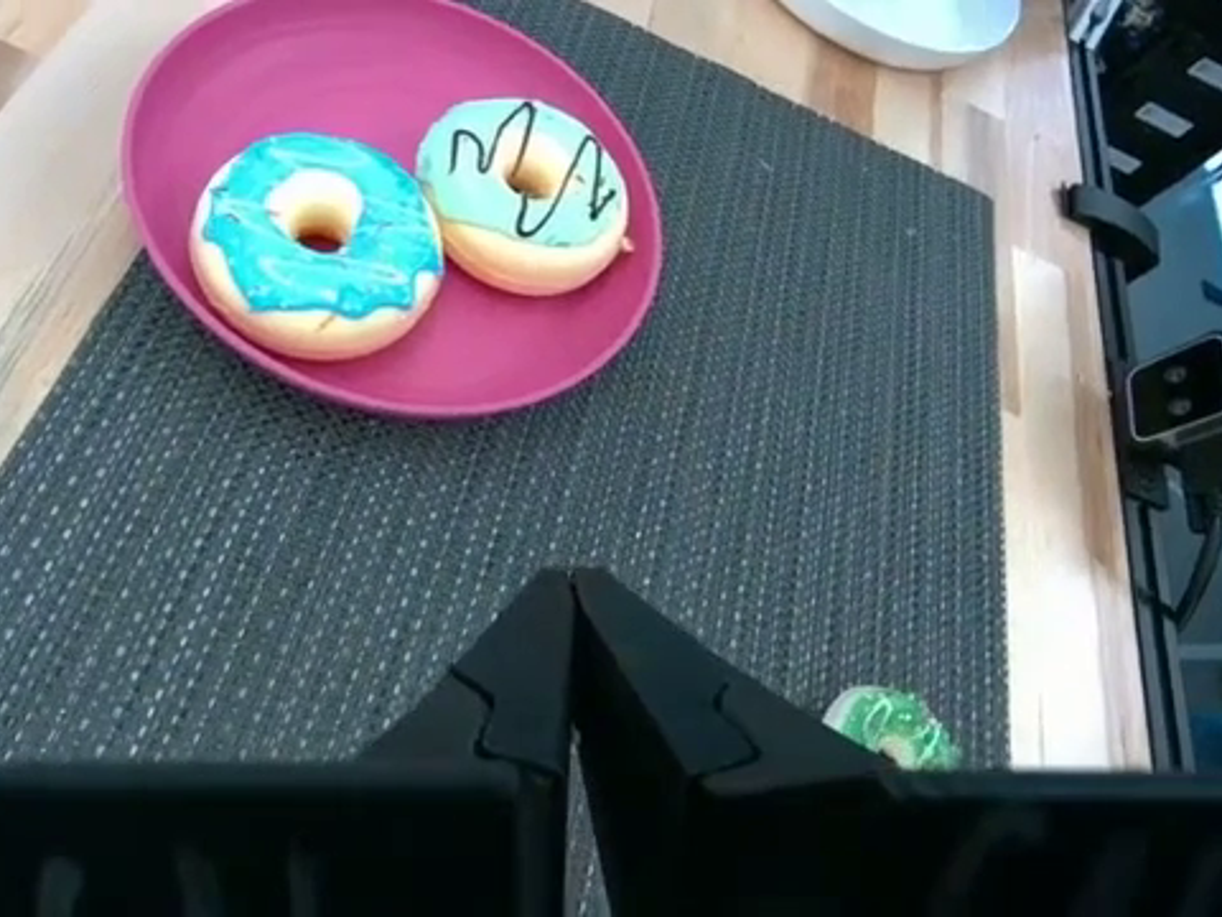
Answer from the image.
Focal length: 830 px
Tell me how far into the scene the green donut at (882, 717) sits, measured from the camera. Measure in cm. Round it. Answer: 28
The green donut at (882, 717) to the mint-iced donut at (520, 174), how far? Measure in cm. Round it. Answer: 23
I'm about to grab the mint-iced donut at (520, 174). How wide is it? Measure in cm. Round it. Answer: 8
